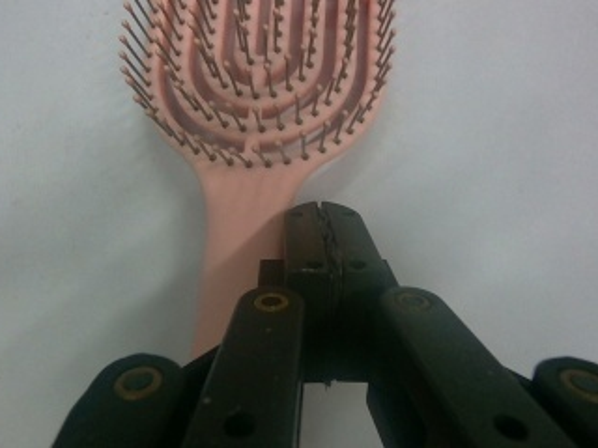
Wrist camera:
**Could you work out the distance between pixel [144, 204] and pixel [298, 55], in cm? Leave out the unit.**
6.4

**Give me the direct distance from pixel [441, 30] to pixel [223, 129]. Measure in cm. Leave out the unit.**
7.6

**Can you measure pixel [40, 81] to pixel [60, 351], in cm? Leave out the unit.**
8.7

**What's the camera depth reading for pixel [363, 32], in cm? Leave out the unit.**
10.6

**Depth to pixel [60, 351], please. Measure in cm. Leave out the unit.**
12.1

